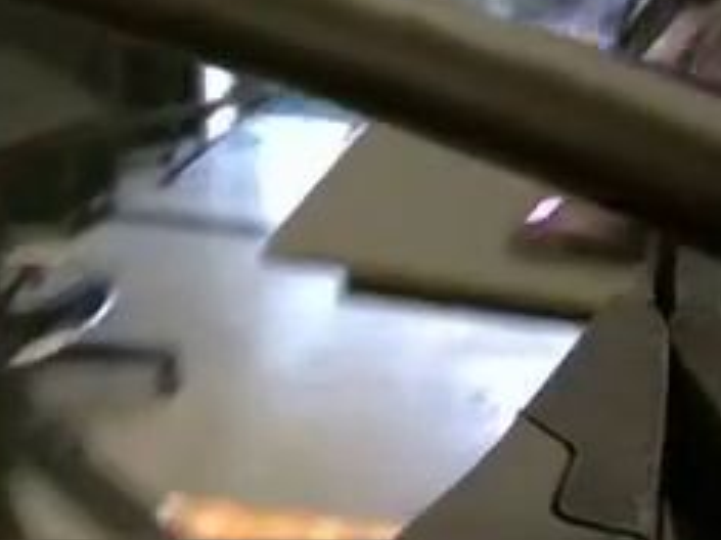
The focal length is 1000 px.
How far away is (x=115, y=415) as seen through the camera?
217.3 cm

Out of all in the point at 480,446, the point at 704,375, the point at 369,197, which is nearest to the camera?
the point at 704,375

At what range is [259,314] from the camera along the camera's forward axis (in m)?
2.50

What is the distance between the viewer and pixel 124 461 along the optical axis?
6.729 ft

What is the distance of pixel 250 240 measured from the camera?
2.84m

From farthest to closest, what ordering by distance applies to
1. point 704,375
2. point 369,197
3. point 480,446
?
point 480,446
point 369,197
point 704,375

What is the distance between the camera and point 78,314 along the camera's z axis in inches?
89.77

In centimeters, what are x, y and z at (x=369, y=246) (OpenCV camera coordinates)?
(1.1, -2.0, 85.6)

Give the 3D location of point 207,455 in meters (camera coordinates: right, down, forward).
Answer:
(-0.280, 0.352, 2.058)

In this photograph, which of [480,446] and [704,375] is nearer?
[704,375]

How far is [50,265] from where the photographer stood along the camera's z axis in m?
2.46

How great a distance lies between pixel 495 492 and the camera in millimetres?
64

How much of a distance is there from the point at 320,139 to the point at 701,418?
3.40 meters

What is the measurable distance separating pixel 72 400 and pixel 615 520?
2.25m

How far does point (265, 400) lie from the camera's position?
7.205ft

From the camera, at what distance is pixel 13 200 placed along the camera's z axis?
2.79 meters

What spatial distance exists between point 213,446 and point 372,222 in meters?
1.27

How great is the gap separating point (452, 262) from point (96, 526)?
371 mm

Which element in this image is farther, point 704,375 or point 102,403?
point 102,403

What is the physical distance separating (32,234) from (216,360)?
78.6 cm

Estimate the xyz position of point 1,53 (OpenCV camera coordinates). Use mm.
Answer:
(-738, -461, 2229)

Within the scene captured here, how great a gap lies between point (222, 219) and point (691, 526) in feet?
9.50
